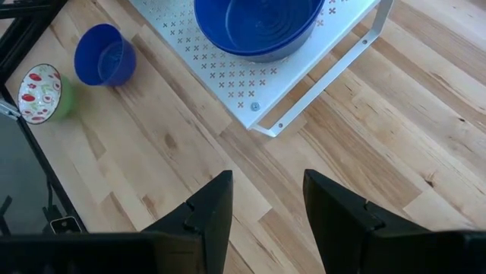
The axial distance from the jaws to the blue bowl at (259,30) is 0.174m.
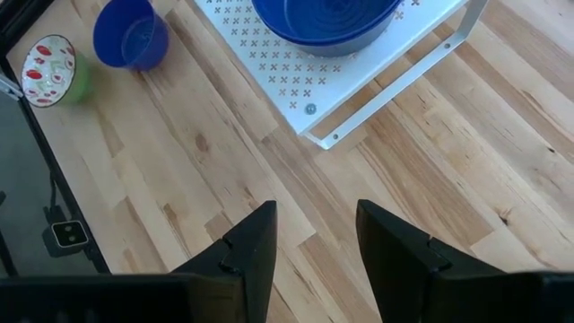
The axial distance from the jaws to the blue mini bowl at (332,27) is 0.165m.
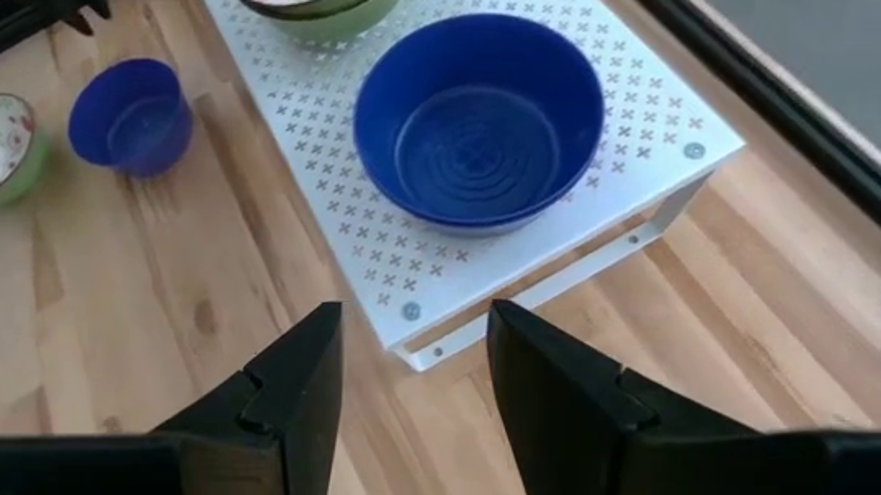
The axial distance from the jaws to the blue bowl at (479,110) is 0.208m.
